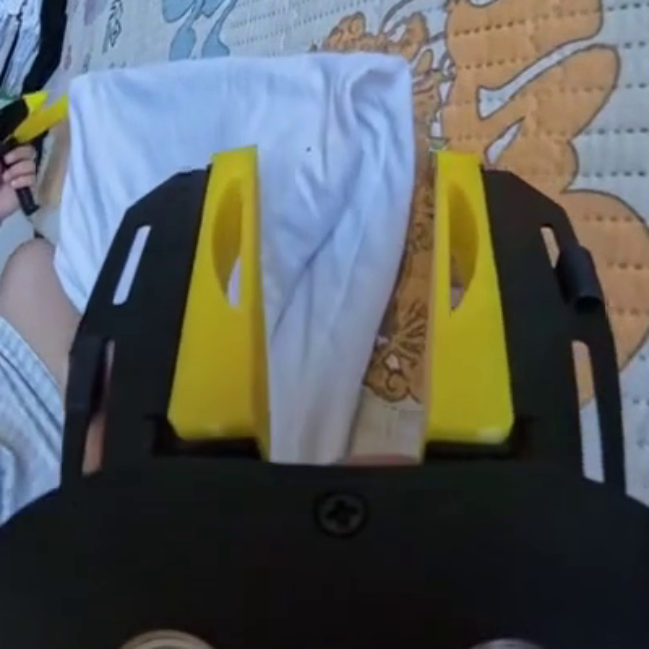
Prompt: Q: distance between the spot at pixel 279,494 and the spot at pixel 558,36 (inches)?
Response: 6.0 inches.

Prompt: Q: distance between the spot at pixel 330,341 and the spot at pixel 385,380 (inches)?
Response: 1.1 inches.

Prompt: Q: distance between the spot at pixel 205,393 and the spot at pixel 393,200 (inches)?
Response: 4.8 inches.

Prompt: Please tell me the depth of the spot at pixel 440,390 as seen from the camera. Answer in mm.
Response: 70 millimeters.

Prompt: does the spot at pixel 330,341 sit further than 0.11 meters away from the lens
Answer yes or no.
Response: Yes.

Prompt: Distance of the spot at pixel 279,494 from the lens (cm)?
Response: 5.7 centimeters.

